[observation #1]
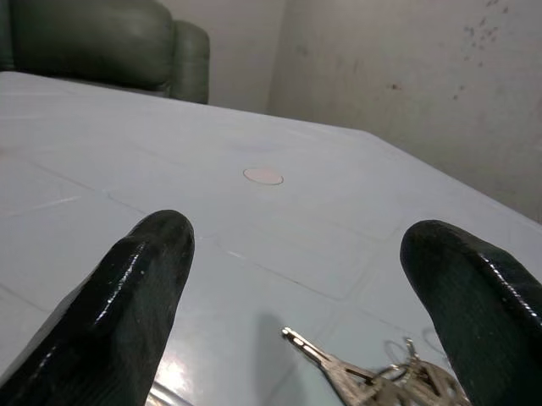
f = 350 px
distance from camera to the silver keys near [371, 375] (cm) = 18.6
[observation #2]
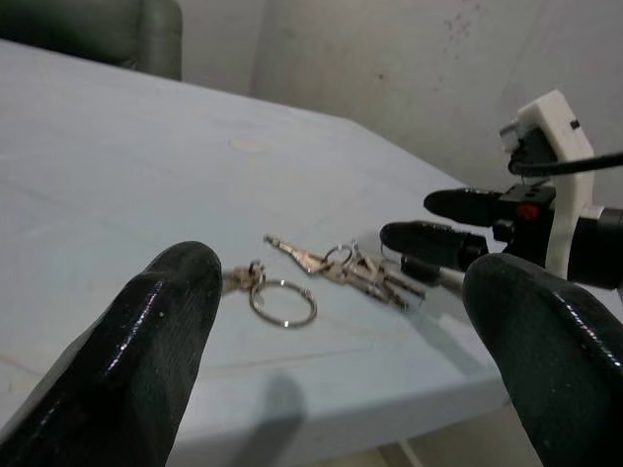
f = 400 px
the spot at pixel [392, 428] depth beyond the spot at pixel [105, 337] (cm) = 14.1
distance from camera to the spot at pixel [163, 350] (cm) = 6.7
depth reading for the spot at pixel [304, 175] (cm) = 47.6
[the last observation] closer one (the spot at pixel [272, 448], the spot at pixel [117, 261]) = spot at pixel [272, 448]
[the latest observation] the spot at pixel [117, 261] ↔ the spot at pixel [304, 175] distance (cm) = 27.8
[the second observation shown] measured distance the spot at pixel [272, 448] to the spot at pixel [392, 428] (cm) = 6.6
